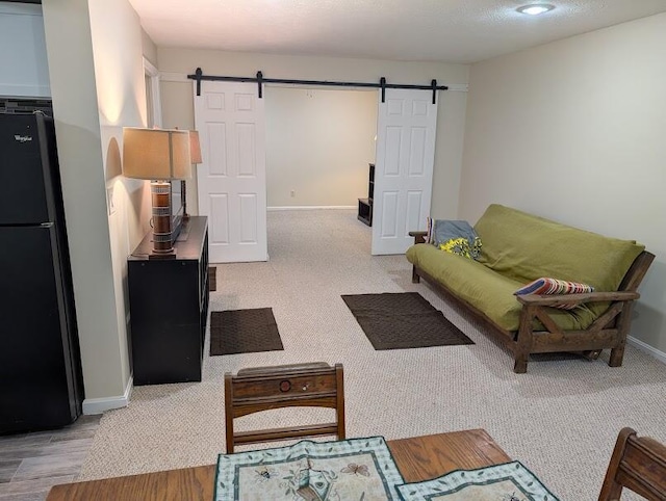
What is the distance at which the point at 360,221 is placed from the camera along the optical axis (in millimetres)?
8078

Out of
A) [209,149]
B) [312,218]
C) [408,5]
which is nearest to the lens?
[408,5]

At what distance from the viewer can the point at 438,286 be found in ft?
13.8

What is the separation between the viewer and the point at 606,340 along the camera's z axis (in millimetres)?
3182

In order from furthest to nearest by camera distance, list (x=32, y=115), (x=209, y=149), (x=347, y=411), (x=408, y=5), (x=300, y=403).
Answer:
1. (x=209, y=149)
2. (x=408, y=5)
3. (x=347, y=411)
4. (x=32, y=115)
5. (x=300, y=403)

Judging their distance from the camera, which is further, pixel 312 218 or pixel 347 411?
pixel 312 218

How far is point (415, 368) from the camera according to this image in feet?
10.4

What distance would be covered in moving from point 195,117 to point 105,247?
3.08 meters

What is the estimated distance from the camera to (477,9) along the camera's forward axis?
10.5ft

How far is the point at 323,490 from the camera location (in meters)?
1.04

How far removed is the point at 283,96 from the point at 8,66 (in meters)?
6.58

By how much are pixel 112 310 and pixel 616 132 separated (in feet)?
12.3

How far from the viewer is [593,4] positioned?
305 centimetres

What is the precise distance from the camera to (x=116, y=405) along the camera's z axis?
262cm

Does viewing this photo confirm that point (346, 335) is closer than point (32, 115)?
No

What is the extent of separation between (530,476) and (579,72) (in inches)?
153

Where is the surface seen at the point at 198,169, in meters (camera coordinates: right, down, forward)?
(-1.50, -0.90, 5.27)

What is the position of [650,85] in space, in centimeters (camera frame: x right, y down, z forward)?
(226, -117, 336)

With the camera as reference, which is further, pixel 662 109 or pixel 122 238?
pixel 662 109

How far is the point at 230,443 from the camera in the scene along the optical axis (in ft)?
4.31

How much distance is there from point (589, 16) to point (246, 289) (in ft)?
11.8

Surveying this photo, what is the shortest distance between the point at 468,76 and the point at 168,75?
3505 mm

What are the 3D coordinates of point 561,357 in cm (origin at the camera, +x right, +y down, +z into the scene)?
(162, 76, 337)
